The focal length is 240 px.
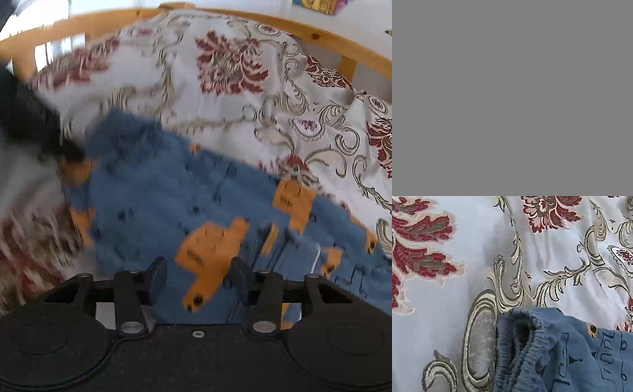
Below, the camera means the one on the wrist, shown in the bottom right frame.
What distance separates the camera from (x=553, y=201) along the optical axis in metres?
0.356

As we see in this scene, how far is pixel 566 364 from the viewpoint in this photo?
0.207 meters

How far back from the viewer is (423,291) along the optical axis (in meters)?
0.134

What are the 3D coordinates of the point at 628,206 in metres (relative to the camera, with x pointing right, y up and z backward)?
(0.271, 0.224, -0.491)

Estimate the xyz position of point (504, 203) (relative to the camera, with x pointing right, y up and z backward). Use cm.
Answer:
(-0.8, 9.8, -23.9)

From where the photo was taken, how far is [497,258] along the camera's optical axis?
0.651 feet

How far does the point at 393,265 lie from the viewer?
13.0 centimetres

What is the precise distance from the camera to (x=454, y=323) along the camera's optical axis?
139 millimetres

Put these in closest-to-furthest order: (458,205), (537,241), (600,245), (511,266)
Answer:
(458,205) → (511,266) → (537,241) → (600,245)

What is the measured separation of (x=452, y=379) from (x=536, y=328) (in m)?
0.066

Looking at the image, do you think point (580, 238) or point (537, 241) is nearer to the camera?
point (537, 241)

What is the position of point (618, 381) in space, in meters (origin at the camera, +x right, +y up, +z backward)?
(0.121, -0.092, -0.232)

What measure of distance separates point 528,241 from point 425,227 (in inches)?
6.11

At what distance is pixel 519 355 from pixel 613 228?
0.395 meters

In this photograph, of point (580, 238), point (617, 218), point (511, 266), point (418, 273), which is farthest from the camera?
point (617, 218)

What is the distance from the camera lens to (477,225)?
0.644ft

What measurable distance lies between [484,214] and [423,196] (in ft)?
0.191

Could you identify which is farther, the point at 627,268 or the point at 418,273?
the point at 627,268

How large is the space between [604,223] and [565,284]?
222mm

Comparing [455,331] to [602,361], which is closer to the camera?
[455,331]

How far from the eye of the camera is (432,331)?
0.127 meters

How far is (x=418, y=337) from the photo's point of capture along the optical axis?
0.391ft

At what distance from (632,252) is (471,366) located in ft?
1.244
